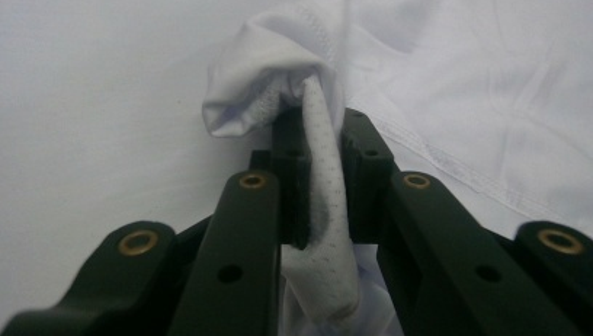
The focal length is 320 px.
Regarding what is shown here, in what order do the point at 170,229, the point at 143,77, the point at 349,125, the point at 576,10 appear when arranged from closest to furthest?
the point at 170,229 < the point at 349,125 < the point at 143,77 < the point at 576,10

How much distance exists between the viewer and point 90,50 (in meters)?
0.112

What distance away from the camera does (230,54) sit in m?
0.083

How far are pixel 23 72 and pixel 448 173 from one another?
150 mm

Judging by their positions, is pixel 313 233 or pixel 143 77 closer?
pixel 313 233

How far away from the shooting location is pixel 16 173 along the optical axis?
95 mm

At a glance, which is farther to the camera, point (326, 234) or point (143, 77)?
point (143, 77)

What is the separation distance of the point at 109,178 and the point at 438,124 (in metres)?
0.113

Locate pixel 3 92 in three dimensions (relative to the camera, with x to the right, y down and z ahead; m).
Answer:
(-0.096, -0.025, 0.103)

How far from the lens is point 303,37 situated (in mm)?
92

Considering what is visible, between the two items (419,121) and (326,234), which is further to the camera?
(419,121)

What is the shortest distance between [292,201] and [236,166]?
0.032 m

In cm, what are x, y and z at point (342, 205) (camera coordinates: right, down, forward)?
(1.2, 0.9, 8.0)

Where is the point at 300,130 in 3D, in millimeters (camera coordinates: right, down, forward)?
(1, -10, 84)

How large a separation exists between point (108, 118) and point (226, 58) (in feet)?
0.168

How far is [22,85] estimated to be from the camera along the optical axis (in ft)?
0.343

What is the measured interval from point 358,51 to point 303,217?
6.9cm

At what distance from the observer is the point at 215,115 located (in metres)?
0.080

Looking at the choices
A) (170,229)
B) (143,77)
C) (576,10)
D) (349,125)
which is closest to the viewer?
(170,229)

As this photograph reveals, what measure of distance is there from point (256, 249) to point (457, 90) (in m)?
0.104

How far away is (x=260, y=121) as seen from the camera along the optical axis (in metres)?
0.083

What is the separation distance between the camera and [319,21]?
3.77 inches

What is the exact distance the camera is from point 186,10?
12.3 centimetres
